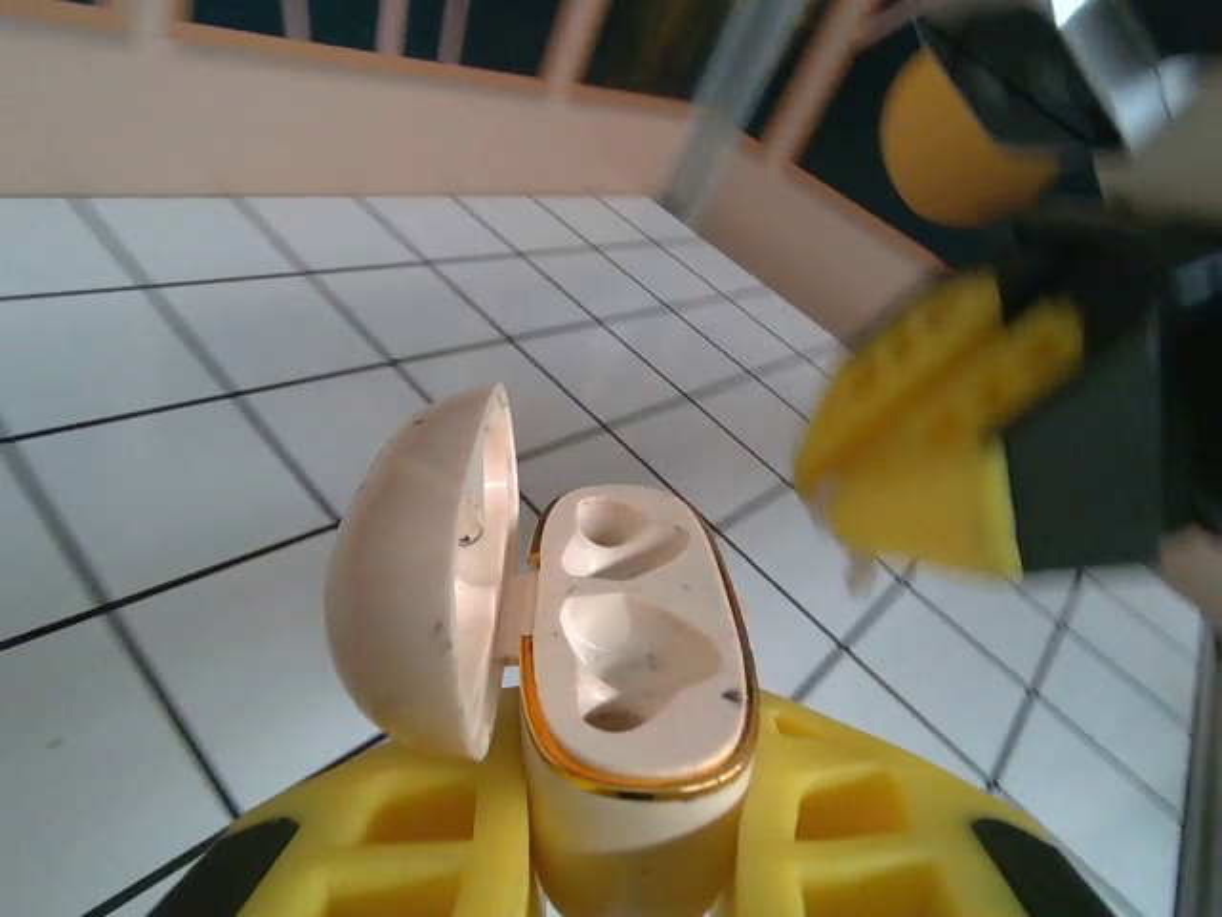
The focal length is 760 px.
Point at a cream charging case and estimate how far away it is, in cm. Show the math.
Position in the image: (621, 629)
Opposite edges: (339, 536), (746, 641)
Size in the image = √((746 - 339)² + (641 - 536)²) = 420 px
Actual size ≈ 4.0 cm
Distance = focal length × actual size / size in the image = 760 × 4.0 / 420 = 7.2 cm
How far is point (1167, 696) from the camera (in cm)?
52.7
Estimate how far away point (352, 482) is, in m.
0.378
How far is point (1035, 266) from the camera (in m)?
0.174
